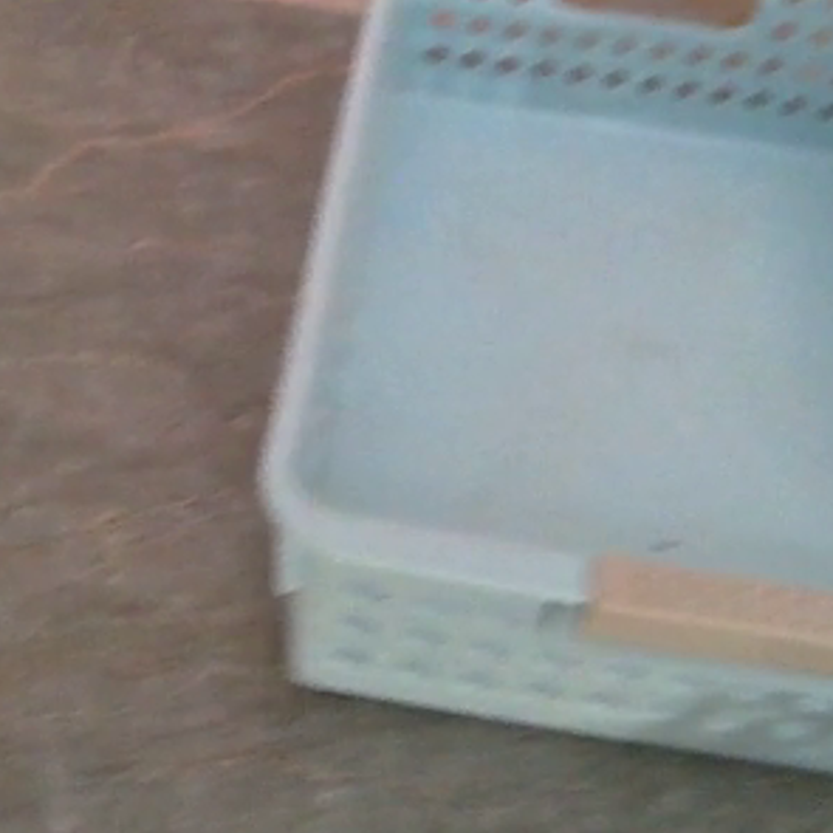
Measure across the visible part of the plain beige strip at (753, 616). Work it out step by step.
Actual size ≈ 1.4 cm
Edge pixels: (745, 661), (759, 583)
Size in pixels = √((759 - 745)² + (661 - 583)²) = 79 px
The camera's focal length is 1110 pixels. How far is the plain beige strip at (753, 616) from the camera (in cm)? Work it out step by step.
Distance from the camera = focal length × actual size / size in pixels = 1110 × 1.4 / 79 = 19.7 cm
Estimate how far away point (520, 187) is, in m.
0.425
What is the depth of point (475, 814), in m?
0.256
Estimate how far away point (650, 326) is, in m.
0.376
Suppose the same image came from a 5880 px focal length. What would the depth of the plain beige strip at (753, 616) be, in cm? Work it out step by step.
Distance from the camera = focal length × actual size / size in pixels = 5880 × 1.4 / 79 = 104.2 cm
